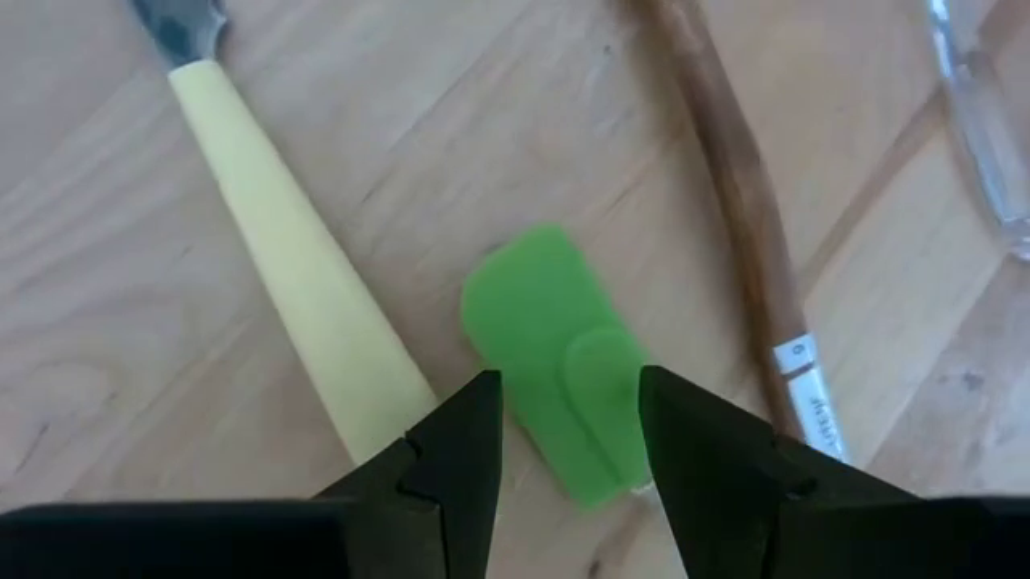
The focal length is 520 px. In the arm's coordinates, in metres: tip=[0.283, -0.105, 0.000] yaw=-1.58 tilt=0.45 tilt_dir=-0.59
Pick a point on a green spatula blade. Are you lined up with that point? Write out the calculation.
Green spatula blade: pixel (544, 346)
Spot straight below the gripper: (557, 381)
Offset right in the picture ≈ -0.002 m
Offset up in the picture ≈ 0.008 m
Picture right, in the arm's axes = (cos(yaw), sin(yaw)) = (cos(-1.58), sin(-1.58)) = (-0.009, -1.000)
Picture up, in the arm's axes = (-sin(yaw), cos(yaw)) = (1.000, -0.009)
Move = offset right × picture right + offset up × picture up = -0.002 × (-0.009, -1.000) + 0.008 × (1.000, -0.009) = (0.008, 0.002) m
Goal = tip + move = (0.283, -0.105) + (0.008, 0.002) = (0.291, -0.103) m
Distance to move = √(0.008² + 0.002²) = 0.008 m
Lined up (within 0.02 m)? 0.008 < 0.02, so yes
